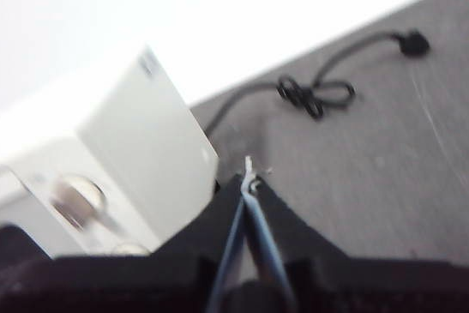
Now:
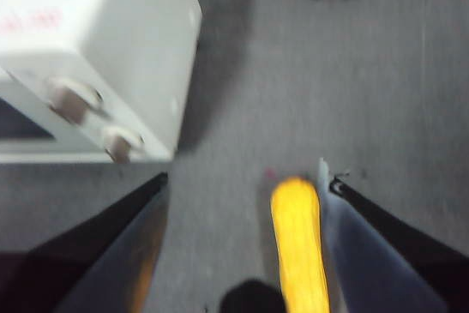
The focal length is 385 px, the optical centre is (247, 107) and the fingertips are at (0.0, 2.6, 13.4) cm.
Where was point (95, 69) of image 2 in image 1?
[94, 156]
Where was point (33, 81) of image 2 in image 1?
[43, 188]
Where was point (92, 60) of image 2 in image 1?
[89, 143]
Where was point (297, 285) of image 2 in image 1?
out of view
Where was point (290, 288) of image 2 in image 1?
out of view
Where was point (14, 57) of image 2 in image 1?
[23, 155]
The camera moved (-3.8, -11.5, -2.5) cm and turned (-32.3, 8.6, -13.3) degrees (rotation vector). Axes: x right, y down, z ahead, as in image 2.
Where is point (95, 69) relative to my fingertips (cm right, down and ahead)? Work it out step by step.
Match in image 1: (94, 156)
Lens distortion: small
Without the rotation = (94, 156) rotated by (32.3, -8.6, 13.3) degrees = (16, -133)
Disparity in y = -133 - 69 = -202 px
Pixels from centre = -133 - 107 = -240 px
Depth = (focal length * move down - pixels from centre * move ahead) / disparity = (385 * (-11.5) - (-240) * (-2.5)) / (-202) = (-4427.5 - 600) / (-202) = -5027.5 / (-202) = 24.9 cm
Right of the camera = (x - centre x) * depth / focal length = (95 - 247) * 24.9 / 385 = -9.8 cm
Down from the camera = (y - centre y) * depth / focal length = (69 - 107) * 24.9 / 385 = -2.5 cm
Offset = (right, down, depth) - fingertips = (-9.8, -2.5, 24.9) - (0.0, 2.6, 13.4) = (-9.8, -5.1, 11.5) cm
Is that point where the fingertips would close? no
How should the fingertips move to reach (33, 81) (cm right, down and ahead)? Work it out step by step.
Match in image 1: (43, 188)
Lens distortion: small
Without the rotation = (43, 188) rotated by (32.3, -8.6, 13.3) degrees = (-49, -107)
Disparity in y = -107 - 81 = -188 px
Pixels from centre = -107 - 107 = -214 px
Depth = (focal length * move down - pixels from centre * move ahead) / disparity = (385 * (-11.5) - (-214) * (-2.5)) / (-188) = (-4427.5 - 535) / (-188) = -4962.5 / (-188) = 26.4 cm
Right of the camera: about -14.5 cm
Down from the camera: about -1.7 cm
Offset = (right, down, depth) - fingertips = (-14.5, -1.7, 26.4) - (0.0, 2.6, 13.4) = (-14.5, -4.3, 13.0) cm
Is that point where the fingertips would close? no
